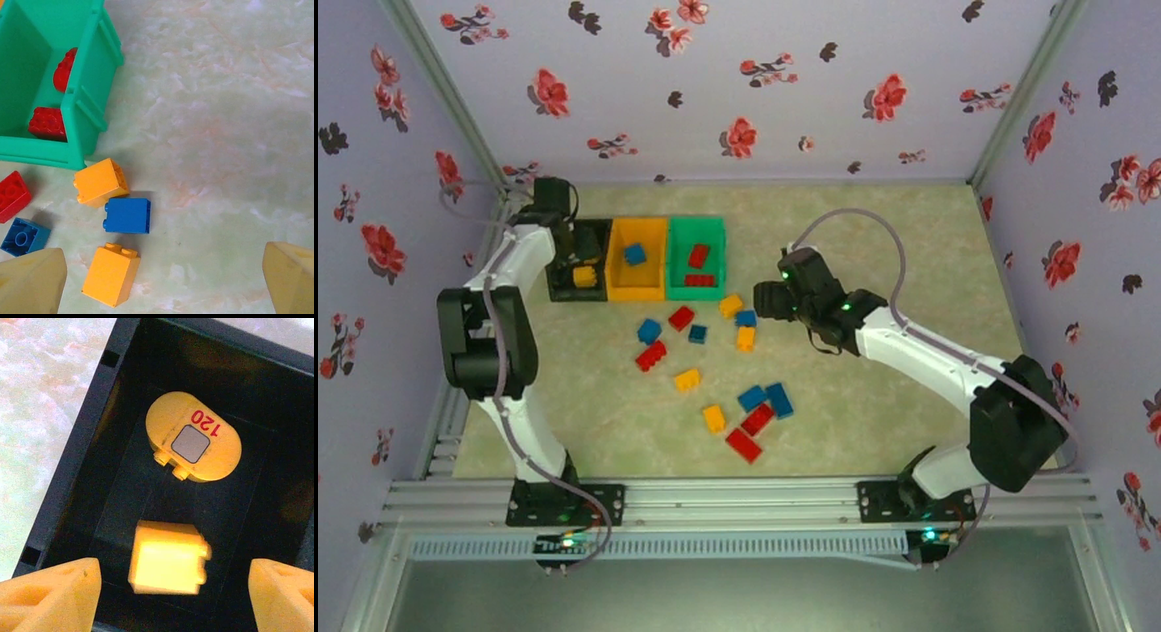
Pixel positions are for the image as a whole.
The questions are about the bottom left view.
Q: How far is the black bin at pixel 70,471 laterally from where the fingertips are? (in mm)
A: left 44
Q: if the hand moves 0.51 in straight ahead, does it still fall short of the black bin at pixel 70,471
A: yes
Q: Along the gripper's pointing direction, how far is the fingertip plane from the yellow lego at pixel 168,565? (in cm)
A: 3.0
